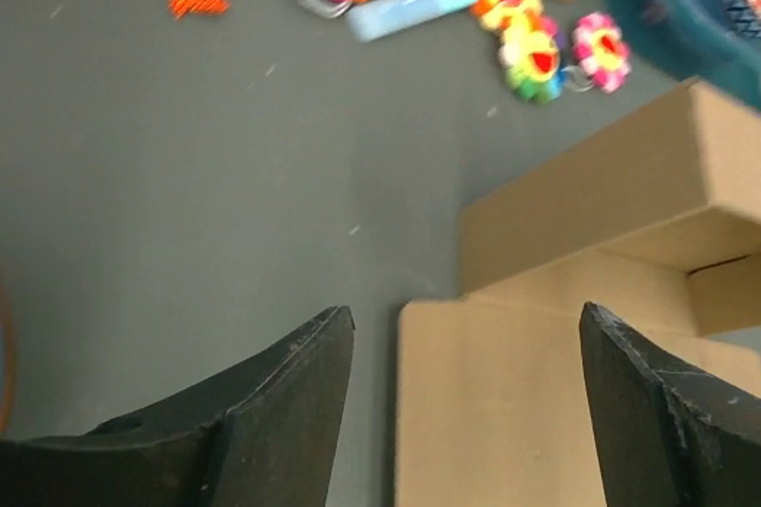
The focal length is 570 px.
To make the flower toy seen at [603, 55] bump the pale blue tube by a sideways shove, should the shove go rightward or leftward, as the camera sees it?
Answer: leftward
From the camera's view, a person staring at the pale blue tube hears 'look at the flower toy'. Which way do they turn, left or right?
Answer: right
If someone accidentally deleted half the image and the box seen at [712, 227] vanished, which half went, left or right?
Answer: right
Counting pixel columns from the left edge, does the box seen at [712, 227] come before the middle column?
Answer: no
